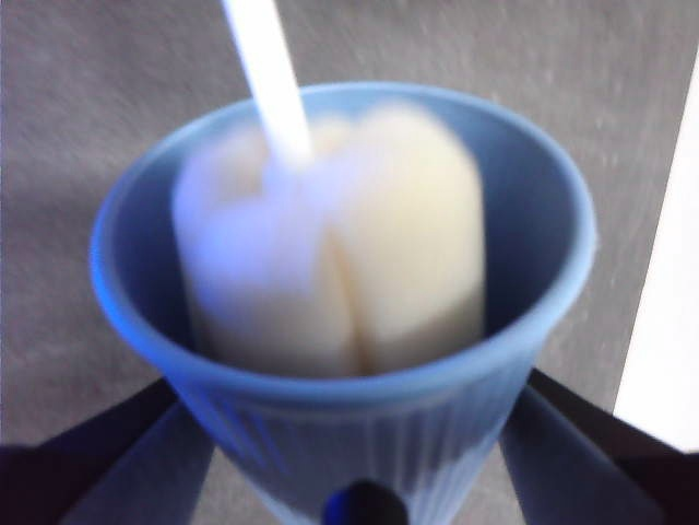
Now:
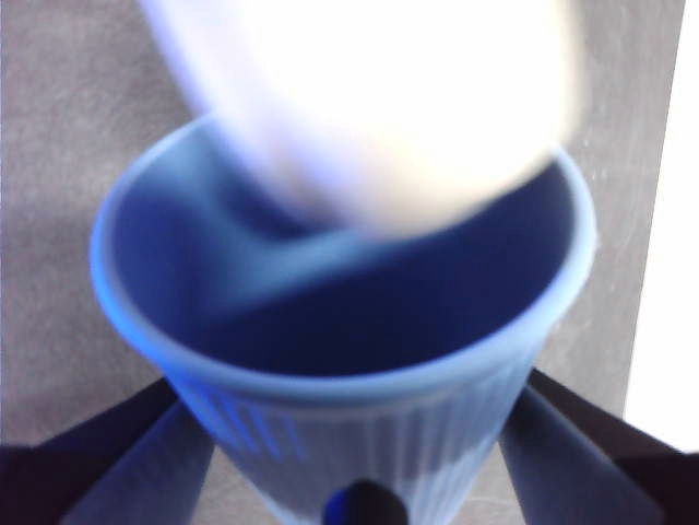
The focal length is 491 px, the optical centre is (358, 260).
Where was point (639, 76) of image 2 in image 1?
[658, 59]
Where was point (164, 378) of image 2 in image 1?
on the gripper
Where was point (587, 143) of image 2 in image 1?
[599, 125]
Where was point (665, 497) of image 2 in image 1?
on the gripper
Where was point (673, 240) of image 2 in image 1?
[679, 236]
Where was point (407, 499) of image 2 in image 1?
moved
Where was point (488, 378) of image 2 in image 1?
on the gripper
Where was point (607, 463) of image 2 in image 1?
on the gripper
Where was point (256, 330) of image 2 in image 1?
moved
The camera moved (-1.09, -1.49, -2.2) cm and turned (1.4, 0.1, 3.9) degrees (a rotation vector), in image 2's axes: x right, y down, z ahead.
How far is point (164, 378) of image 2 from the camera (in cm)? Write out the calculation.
In image 1: it moves with the camera, so can't triangulate
Estimated depth ≈ 10.6 cm
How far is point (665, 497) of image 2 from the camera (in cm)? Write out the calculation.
In image 1: it moves with the camera, so can't triangulate
Estimated depth ≈ 6.6 cm
